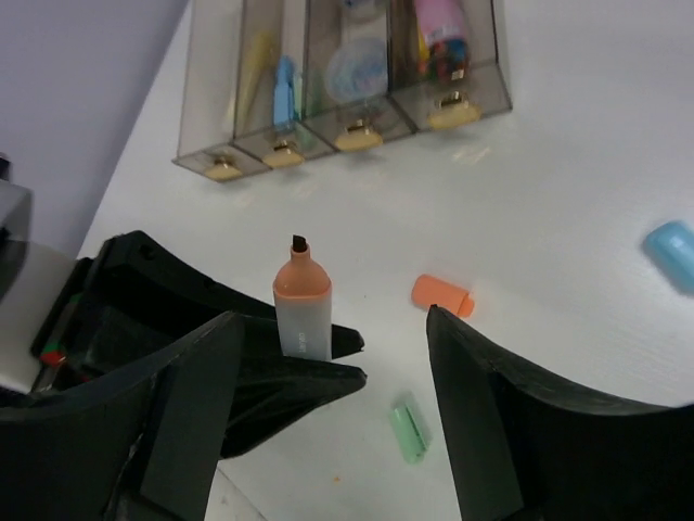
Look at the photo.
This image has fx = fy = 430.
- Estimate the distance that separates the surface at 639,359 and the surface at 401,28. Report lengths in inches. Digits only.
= 11.6
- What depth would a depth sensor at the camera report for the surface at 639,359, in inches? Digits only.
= 10.3
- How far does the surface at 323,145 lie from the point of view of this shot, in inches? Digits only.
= 15.5
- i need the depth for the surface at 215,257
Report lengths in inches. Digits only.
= 18.3
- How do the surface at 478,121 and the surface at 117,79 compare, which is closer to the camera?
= surface at 478,121
